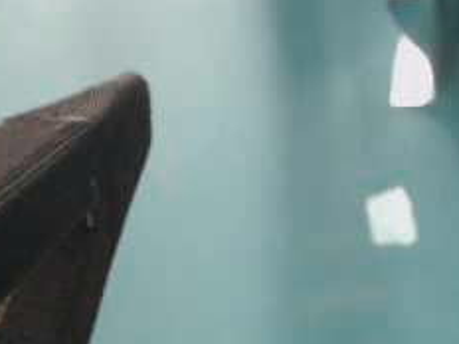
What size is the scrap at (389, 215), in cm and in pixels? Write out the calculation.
Real size ≈ 1.0 cm
Edges: (385, 190), (396, 246)
Size in pixels = √((396 - 385)² + (246 - 190)²) = 57 px
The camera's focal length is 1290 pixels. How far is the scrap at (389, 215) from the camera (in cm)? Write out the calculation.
Depth = focal length · real size / size in pixels = 1290 · 1.0 / 57 = 22.6 cm
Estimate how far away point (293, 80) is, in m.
0.238
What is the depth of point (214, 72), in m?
0.239
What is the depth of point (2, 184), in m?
0.105
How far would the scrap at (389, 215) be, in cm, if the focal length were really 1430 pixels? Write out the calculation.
Depth = focal length · real size / size in pixels = 1430 · 1.0 / 57 = 25.1 cm
